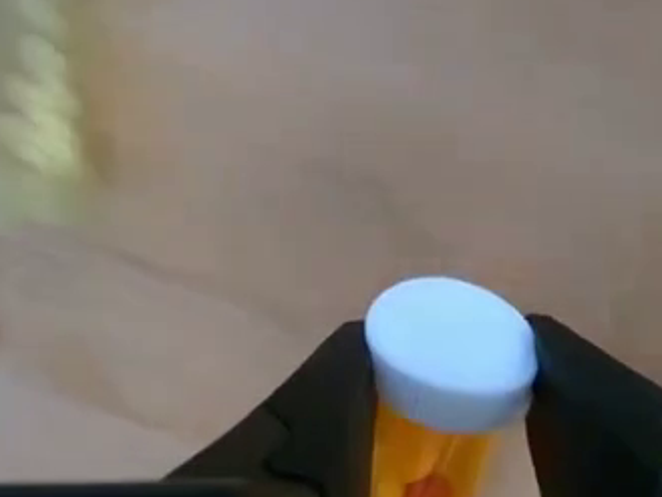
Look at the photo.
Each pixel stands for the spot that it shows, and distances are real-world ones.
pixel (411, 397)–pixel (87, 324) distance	0.089 m
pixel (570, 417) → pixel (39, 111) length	0.110 m
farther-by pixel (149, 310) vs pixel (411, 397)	0.054 m
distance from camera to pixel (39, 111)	0.130 m
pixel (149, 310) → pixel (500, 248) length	0.075 m
